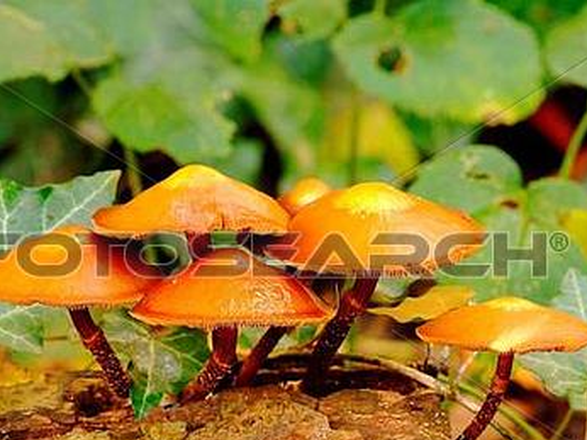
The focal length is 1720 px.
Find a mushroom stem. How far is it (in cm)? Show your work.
Location: (338, 332)
Edges: (306, 391), (368, 277)
Apparent size = √((368 - 306)² + (391 - 277)²) = 130 px
Actual size ≈ 3.1 cm
Distance from the camera = focal length · actual size / apparent size = 1720 · 3.1 / 130 = 41.0 cm
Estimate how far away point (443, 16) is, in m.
0.569
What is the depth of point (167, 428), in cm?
41.6
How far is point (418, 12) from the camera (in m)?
0.569
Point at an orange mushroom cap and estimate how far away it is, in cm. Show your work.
Location: (372, 230)
Edges: (268, 248), (482, 231)
Apparent size = √((482 - 268)² + (248 - 231)²) = 215 px
Actual size ≈ 4.8 cm
Distance from the camera = focal length · actual size / apparent size = 1720 · 4.8 / 215 = 38.4 cm
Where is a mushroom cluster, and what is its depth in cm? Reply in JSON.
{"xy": [267, 277], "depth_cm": 38.2}
